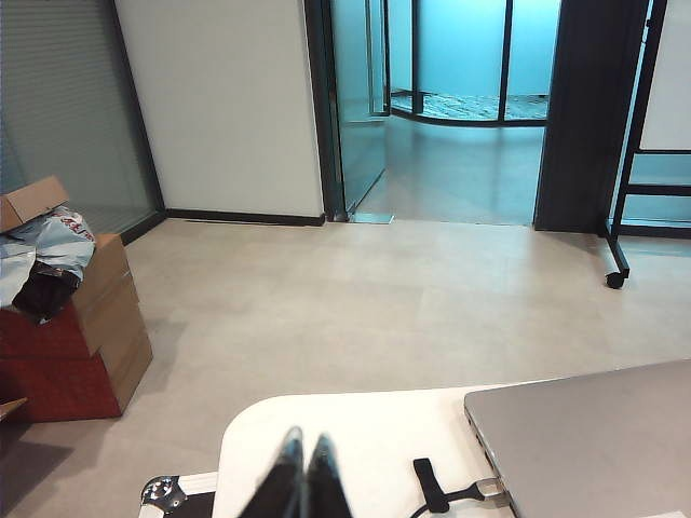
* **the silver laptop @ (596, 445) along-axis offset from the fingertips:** 19.0 centimeters
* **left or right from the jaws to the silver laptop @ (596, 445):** right
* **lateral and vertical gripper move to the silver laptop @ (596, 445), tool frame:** 18.6 centimeters right; 21.7 centimeters down
